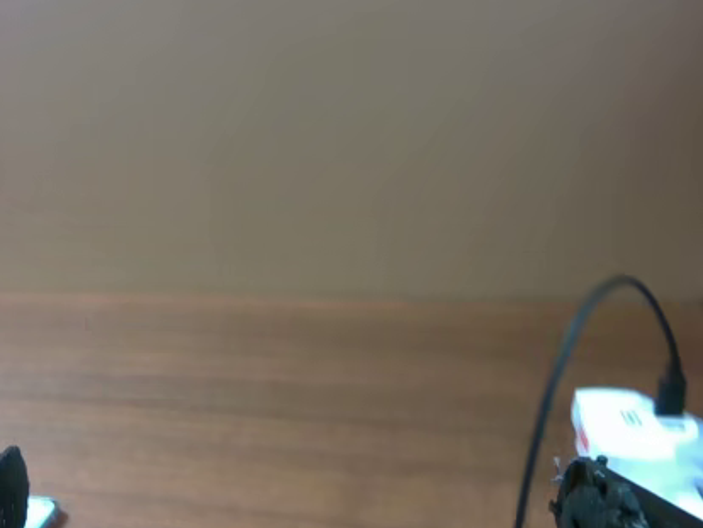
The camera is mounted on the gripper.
Need to know: does aligning with the phone at column 44, row 511 require a leftward move of the jaws? Return a boolean.
True
What advance is still needed to bring the fingertips level with the phone at column 44, row 511?
18.4 centimeters.
Vertically, in the tool's frame, how far is it from the tool tip's line to the phone at column 44, row 511?
Down by 20.9 centimeters.
